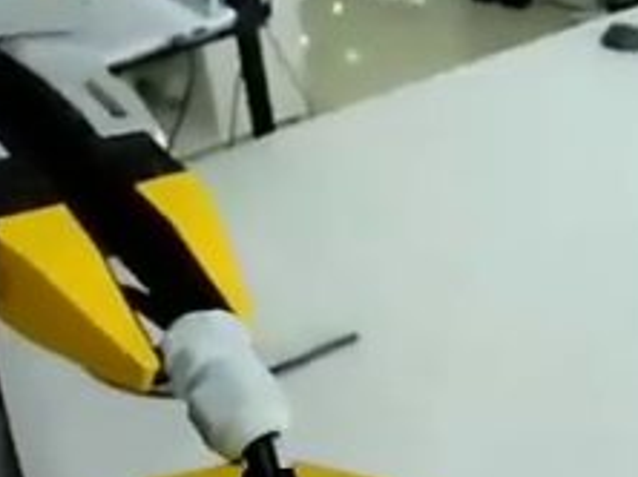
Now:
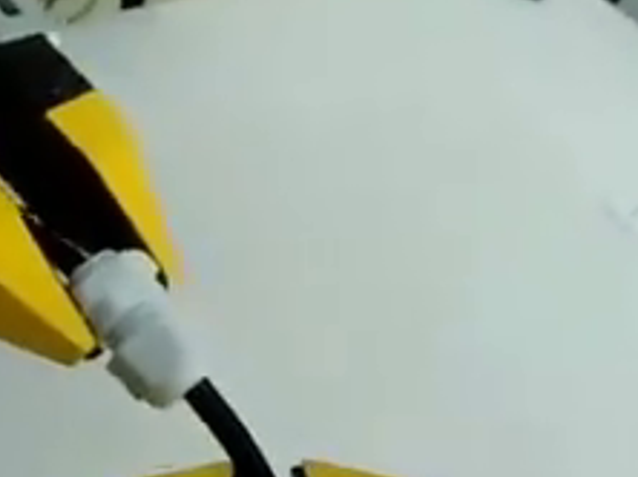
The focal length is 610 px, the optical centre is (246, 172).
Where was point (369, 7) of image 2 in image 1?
[476, 98]
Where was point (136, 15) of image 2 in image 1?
[255, 143]
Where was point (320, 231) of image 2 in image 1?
[417, 311]
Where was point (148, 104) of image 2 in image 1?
[260, 221]
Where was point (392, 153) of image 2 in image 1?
[494, 230]
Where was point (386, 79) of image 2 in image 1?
[491, 161]
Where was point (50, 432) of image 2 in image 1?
out of view
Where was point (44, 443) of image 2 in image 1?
out of view
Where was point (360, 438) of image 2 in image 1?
out of view
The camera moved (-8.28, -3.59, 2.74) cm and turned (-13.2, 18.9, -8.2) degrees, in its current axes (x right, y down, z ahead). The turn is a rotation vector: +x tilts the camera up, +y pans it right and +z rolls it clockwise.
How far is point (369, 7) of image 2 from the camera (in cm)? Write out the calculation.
Same point in image 1: (476, 98)
Lens distortion: too large to triangulate
Estimated depth ≈ 70.7 cm
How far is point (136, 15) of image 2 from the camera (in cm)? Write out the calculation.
Same point in image 1: (255, 143)
Lens distortion: small
Corrected for the turn = (255, 143) rotated by (13.2, -18.9, 8.2) degrees = (58, -22)
Disparity in x = 58 - 136 = -78 px
Pixels from centre = 58 - 246 = -188 px
Depth = (focal length * move right - pixels from centre * move ahead) / disparity = (610 * (-8.28) - (-188) * 2.74) / (-78) = (-5050.8 - (-515.12)) / (-78) = -4535.68 / (-78) = 58.1 cm
